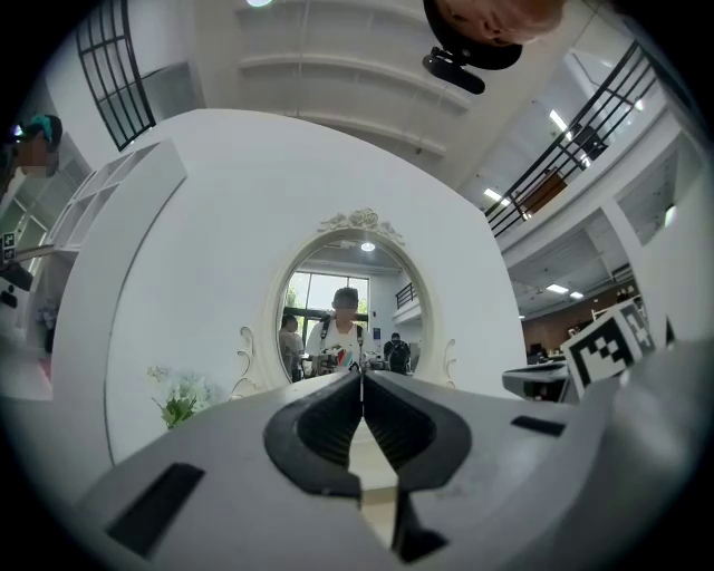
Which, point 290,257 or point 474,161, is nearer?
point 290,257

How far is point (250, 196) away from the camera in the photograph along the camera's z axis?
0.537 meters

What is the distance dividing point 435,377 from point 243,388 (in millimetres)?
521

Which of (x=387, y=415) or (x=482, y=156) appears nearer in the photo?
(x=387, y=415)

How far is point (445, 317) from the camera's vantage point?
1.718 ft

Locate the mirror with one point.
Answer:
(347,325)

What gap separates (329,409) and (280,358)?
1.301 feet

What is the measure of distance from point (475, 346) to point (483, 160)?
4.699 metres

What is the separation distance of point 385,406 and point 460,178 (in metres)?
5.100

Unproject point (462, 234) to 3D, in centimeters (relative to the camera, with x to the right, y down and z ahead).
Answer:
(53.4, -26.9, 77.7)

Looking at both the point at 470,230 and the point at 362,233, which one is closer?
the point at 362,233

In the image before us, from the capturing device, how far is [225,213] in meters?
0.495

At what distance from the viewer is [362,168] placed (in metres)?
0.768

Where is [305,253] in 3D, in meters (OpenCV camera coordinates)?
(-0.176, -0.104, 0.515)

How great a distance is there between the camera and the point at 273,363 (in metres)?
0.365

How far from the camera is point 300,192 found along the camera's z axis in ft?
1.937

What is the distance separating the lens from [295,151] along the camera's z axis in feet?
2.333

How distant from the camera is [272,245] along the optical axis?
1.590 ft
